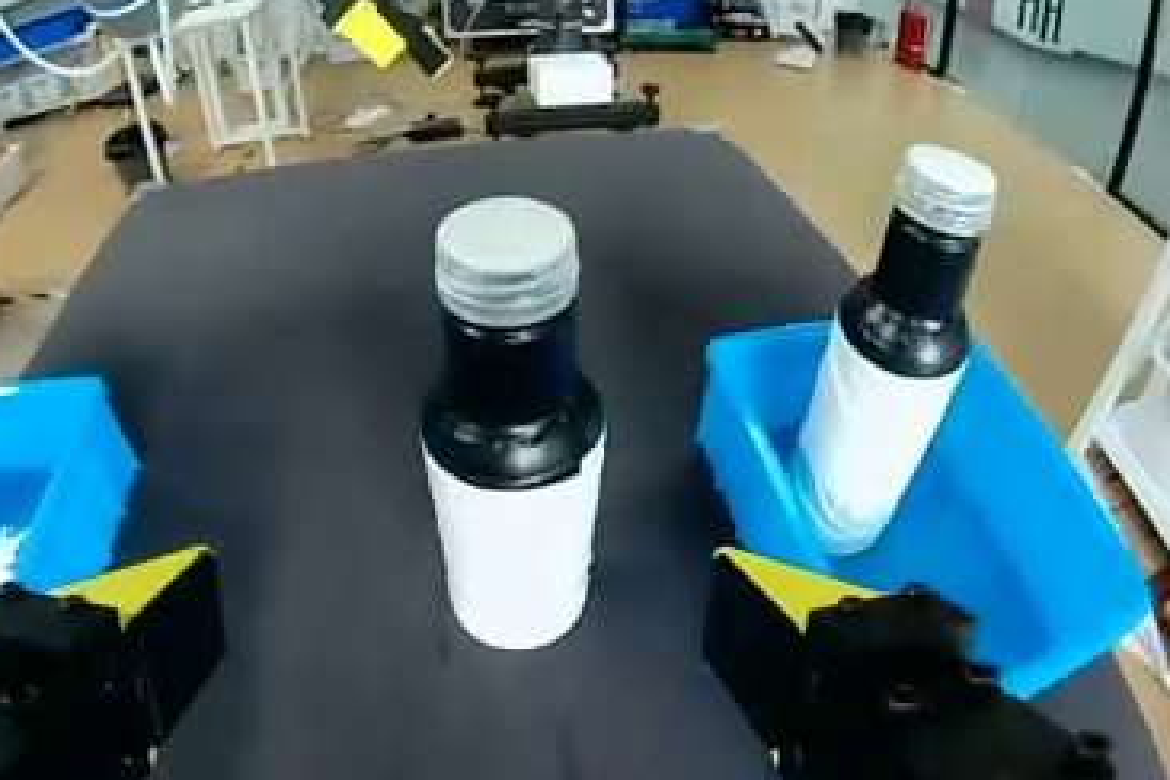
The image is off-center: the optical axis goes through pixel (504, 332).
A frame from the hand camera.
How is the bottle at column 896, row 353 positioned relative to the camera? Give its x, y, z in cm, where the axes are x right, y up, z backward.
(15.7, -1.1, -23.1)
